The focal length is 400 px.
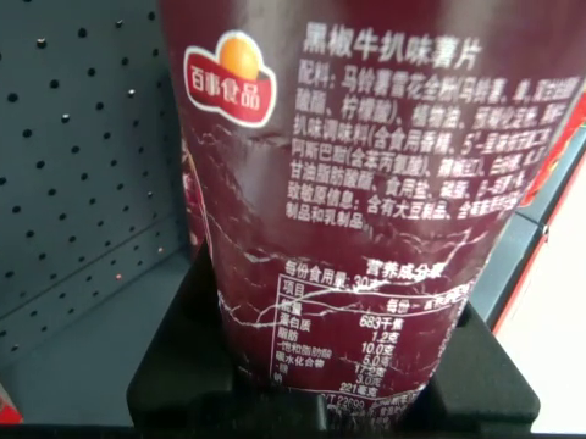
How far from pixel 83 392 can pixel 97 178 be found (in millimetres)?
168

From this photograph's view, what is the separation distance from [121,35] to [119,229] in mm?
152

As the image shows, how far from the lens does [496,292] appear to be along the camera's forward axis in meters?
0.46

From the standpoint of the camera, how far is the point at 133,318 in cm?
35.2

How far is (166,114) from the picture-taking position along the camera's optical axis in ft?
0.99

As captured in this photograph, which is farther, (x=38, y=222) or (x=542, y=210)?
(x=542, y=210)

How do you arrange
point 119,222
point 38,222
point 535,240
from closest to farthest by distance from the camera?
point 38,222 < point 119,222 < point 535,240

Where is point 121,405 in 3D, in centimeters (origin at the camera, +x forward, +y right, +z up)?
(30.5, -13.5, -14.7)

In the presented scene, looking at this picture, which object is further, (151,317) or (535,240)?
(535,240)

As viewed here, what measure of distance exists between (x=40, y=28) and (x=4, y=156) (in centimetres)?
7.6

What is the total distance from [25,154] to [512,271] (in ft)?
1.66

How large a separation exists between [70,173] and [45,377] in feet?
0.54

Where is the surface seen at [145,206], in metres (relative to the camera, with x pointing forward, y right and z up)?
(0.335, -0.125, 0.011)

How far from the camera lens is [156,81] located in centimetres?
28.0

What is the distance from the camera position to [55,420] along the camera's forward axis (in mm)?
286

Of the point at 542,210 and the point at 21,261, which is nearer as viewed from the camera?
the point at 21,261

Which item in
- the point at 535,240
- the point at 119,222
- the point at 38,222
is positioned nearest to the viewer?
the point at 38,222

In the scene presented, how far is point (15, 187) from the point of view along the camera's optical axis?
24.0 cm

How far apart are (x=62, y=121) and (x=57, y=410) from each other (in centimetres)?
21.4

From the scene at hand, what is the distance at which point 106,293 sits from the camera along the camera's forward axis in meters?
0.35

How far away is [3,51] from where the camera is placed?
0.652 feet

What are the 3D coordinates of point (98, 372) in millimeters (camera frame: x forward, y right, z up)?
(315, -159, -125)

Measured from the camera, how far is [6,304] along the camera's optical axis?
0.905ft
